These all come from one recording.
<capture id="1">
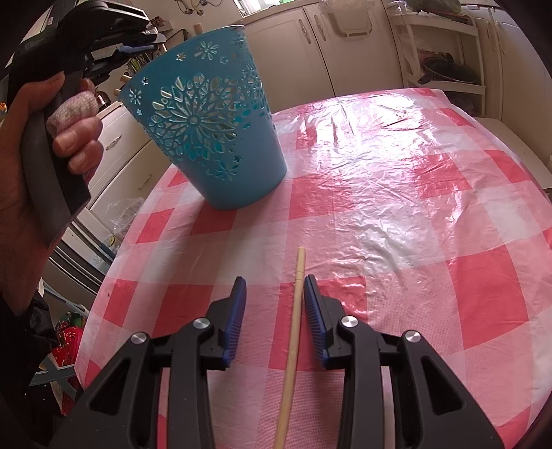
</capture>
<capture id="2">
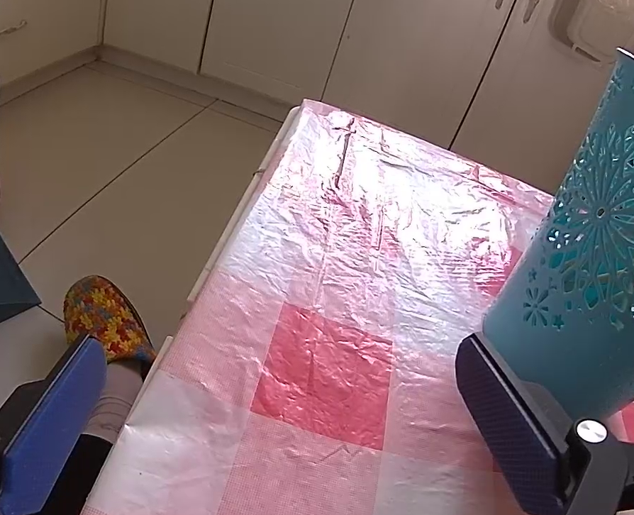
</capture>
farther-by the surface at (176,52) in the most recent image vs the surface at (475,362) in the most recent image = 104.1 centimeters
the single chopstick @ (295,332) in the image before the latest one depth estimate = 11.4 centimeters
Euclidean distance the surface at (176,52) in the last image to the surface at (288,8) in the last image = 38.1 centimeters
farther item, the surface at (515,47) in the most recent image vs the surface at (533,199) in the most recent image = The surface at (515,47) in the most recent image
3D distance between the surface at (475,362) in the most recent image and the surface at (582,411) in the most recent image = 12.5 centimeters
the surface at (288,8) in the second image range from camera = 99.7 centimeters
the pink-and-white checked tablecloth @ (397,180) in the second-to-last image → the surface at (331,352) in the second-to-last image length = 15.3 centimeters
